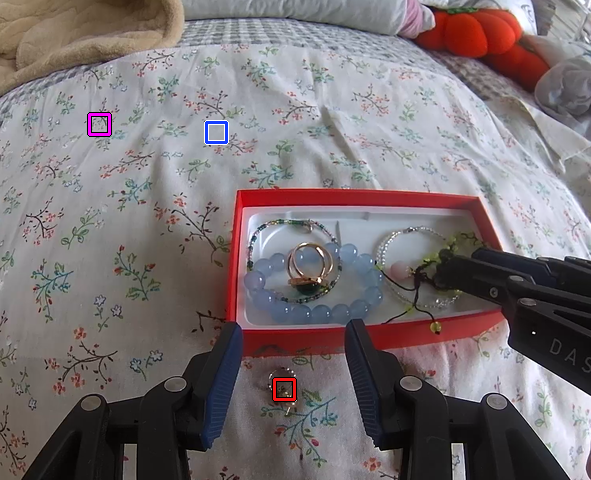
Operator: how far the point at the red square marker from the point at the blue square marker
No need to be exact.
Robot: ~28cm
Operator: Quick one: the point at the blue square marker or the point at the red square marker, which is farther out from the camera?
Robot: The point at the blue square marker
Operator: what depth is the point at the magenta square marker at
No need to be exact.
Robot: ~32cm
